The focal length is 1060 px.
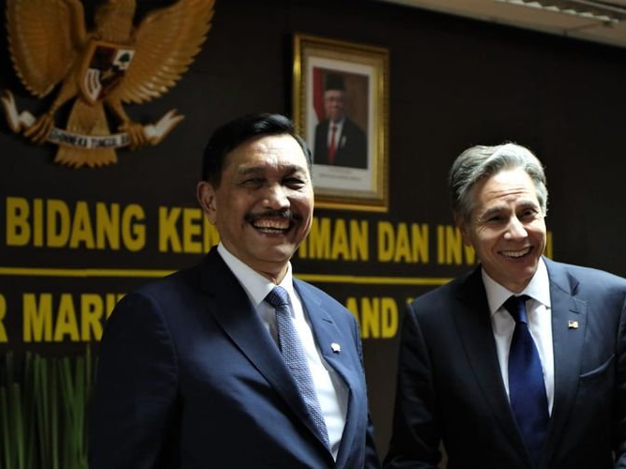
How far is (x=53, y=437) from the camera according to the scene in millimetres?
3874

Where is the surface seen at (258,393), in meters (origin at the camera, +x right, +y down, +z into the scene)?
(-0.11, 0.31, 2.05)

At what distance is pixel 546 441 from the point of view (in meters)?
2.35

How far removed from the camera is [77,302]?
167 inches

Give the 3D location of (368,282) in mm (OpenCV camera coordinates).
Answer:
(275, 240, 5248)

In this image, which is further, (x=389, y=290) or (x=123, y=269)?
(x=389, y=290)

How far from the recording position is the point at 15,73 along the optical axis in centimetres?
412

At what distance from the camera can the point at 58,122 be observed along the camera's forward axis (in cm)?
423

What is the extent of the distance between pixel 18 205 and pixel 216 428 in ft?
7.83

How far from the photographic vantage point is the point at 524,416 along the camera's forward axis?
2.40m

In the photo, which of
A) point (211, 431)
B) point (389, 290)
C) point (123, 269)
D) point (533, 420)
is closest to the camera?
point (211, 431)

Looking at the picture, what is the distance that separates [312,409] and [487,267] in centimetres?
67

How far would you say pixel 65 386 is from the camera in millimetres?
4018

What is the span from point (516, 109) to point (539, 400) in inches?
146

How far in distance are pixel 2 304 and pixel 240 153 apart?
7.17 feet

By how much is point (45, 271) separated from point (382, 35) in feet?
7.08

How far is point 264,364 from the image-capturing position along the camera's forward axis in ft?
6.81

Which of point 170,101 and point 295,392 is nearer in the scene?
point 295,392

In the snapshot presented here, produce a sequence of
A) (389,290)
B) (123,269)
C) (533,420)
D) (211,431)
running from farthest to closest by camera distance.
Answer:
1. (389,290)
2. (123,269)
3. (533,420)
4. (211,431)

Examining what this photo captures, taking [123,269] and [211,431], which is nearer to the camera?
[211,431]

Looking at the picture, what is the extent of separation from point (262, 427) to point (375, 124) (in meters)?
3.40

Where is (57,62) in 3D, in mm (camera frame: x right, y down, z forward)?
(-1017, -686, 4214)

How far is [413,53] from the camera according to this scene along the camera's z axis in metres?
5.48
